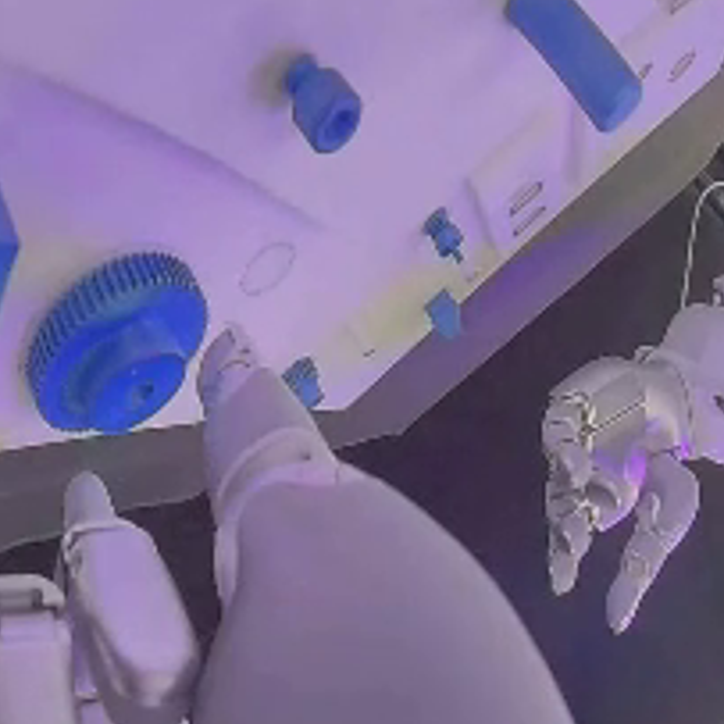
Given pixel (80, 297) and pixel (454, 265), return the one farther from the camera. Answer in a sentence. Checking pixel (80, 297) against pixel (454, 265), the farther from the camera turns out to be pixel (454, 265).
Given pixel (344, 255) and pixel (237, 269), return the one farther from the camera. Answer in a sentence. Checking pixel (344, 255) against pixel (237, 269), the farther from the camera turns out to be pixel (344, 255).
Given pixel (511, 172) and pixel (73, 415), return the one farther from the camera. Answer in a sentence. Checking pixel (511, 172) against pixel (73, 415), the farther from the camera turns out to be pixel (511, 172).
In this picture, how far from the camera is pixel (58, 383)? Answer in a sentence. Seen from the camera, pixel (58, 383) lies at a depth of 12.1 cm.
